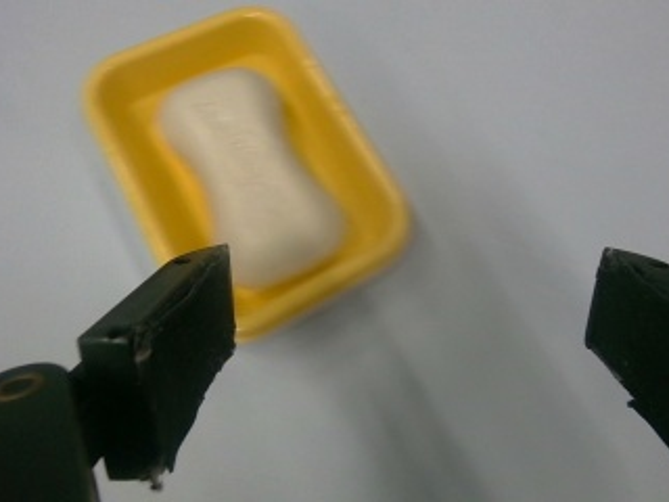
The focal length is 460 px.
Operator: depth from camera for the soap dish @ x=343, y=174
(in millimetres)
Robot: 199
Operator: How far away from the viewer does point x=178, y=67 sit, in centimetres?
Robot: 20.3
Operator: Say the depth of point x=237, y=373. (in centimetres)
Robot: 19.3
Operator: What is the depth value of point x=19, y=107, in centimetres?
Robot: 22.3
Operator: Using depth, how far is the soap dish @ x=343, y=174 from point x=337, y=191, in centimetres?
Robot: 0.9
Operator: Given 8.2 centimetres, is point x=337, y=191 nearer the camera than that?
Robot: no
